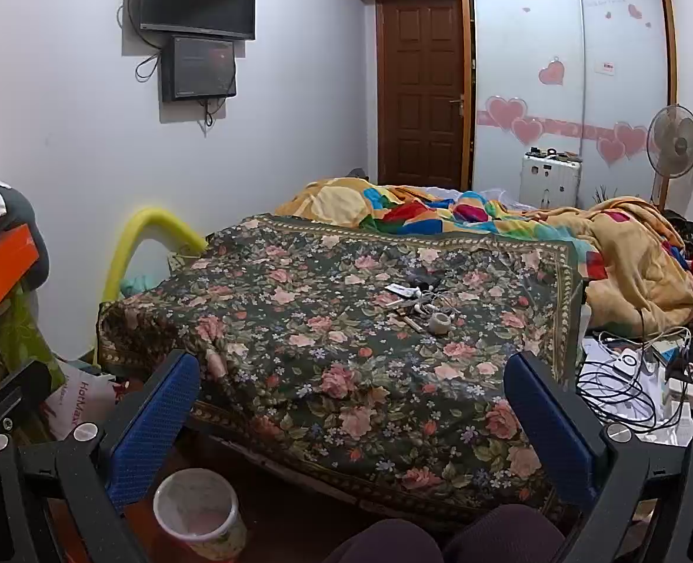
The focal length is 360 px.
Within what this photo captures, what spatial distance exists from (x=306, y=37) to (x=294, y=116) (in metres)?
0.56

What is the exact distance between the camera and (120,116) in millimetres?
1065

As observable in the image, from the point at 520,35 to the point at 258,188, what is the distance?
192.8 centimetres

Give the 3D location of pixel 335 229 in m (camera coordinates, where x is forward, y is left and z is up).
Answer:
(1.019, 0.031, 0.148)

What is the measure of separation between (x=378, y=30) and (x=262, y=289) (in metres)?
2.89

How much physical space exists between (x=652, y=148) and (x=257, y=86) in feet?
7.19

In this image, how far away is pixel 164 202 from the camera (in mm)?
1372

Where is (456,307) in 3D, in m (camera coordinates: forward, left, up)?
(0.712, -0.223, -0.056)

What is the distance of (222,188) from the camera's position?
167.6 centimetres

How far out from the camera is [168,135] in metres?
1.30

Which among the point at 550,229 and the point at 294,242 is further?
the point at 294,242

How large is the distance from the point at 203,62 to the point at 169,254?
2.779ft

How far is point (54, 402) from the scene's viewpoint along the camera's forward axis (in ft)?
2.56

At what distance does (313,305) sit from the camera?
75.3cm

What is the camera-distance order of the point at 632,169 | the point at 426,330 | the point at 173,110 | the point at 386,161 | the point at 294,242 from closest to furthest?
the point at 426,330 → the point at 294,242 → the point at 173,110 → the point at 632,169 → the point at 386,161

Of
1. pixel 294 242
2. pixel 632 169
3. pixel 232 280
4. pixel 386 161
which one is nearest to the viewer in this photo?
pixel 232 280

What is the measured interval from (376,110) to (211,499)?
10.157 feet

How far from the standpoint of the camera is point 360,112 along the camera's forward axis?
288.9 cm

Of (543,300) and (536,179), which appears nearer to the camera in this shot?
(543,300)

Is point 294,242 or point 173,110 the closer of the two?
point 294,242

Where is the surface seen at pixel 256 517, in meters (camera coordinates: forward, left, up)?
(0.729, 0.216, -0.578)

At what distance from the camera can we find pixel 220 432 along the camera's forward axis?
24.04 inches

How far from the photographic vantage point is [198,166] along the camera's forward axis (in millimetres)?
1501
